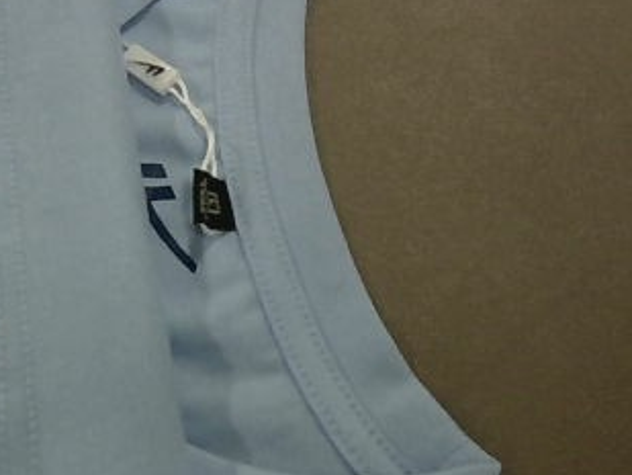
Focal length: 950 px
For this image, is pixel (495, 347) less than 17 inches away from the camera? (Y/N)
Y.
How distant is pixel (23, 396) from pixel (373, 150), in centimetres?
I'd say 10.7 centimetres.
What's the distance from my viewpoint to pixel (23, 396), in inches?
Approximately 8.5 inches.
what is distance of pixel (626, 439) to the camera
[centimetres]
About 21.2 centimetres from the camera.
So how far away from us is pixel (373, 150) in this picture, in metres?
Roughly 0.249 metres.
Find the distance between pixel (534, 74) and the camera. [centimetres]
Approximately 25.9 centimetres.
